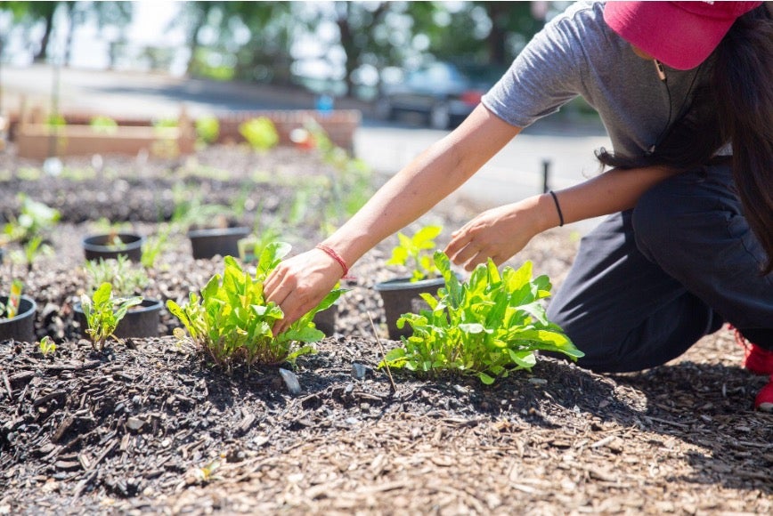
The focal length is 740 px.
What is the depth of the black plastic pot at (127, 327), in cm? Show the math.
Endpoints: (73, 318), (161, 313)
Physical span ≈ 29.0 cm
Span in pixels = sqrt((161 - 73)^2 + (318 - 313)^2) = 88 px
Depth = focal length * physical span / span in pixels = 740 * 29.0 / 88 = 243.9 cm
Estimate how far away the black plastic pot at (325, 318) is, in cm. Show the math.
Endpoints: (331, 306), (331, 336)
Physical span ≈ 10.6 cm
Span in pixels = 336 - 306 = 30 px
Depth = focal length * physical span / span in pixels = 740 * 10.6 / 30 = 261.5 cm
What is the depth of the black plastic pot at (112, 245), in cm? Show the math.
Endpoints: (82, 245), (141, 247)
Physical span ≈ 28.1 cm
Span in pixels = sqrt((141 - 82)^2 + (247 - 245)^2) = 59 px
Depth = focal length * physical span / span in pixels = 740 * 28.1 / 59 = 352.4 cm
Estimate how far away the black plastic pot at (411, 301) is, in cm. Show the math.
Endpoints: (375, 285), (444, 285)
Physical span ≈ 23.0 cm
Span in pixels = 444 - 375 = 69 px
Depth = focal length * physical span / span in pixels = 740 * 23.0 / 69 = 246.7 cm
